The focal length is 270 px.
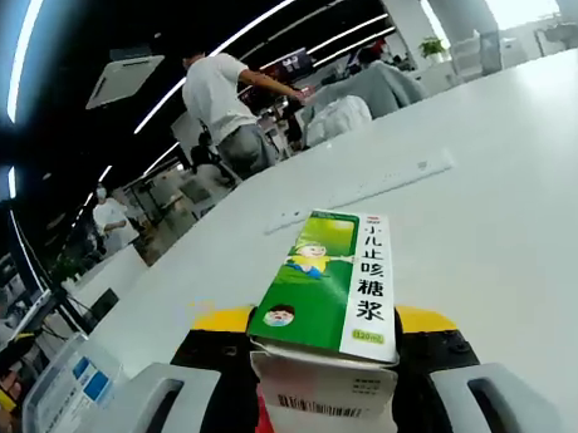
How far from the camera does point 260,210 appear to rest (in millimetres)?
576

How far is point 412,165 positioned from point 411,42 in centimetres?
564.2

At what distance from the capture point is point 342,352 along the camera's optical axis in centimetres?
7.9

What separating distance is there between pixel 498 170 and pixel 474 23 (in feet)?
16.719

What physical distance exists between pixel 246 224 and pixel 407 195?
33.6 cm

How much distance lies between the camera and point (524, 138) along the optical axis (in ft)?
0.738

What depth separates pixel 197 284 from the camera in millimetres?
391

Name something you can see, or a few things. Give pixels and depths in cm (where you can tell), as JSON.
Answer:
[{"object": "green medicine box", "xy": [331, 286], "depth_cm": 11.1}, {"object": "white table", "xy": [547, 198], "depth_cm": 14.0}, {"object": "clear plastic storage container", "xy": [69, 387]}]

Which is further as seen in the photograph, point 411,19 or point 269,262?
point 411,19

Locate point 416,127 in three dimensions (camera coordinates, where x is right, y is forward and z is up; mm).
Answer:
(276, 509, 192)

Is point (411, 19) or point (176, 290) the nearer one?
point (176, 290)

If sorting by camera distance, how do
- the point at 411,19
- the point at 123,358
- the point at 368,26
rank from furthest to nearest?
the point at 368,26 > the point at 411,19 > the point at 123,358

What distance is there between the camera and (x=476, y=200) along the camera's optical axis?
0.668 feet

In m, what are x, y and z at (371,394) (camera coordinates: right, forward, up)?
(0.027, 0.078, -0.066)

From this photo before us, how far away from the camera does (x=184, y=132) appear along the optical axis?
16.832ft

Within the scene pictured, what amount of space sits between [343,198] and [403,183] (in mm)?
96

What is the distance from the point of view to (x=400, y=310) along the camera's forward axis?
9.6 centimetres

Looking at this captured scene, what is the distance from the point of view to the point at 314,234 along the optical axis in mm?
151
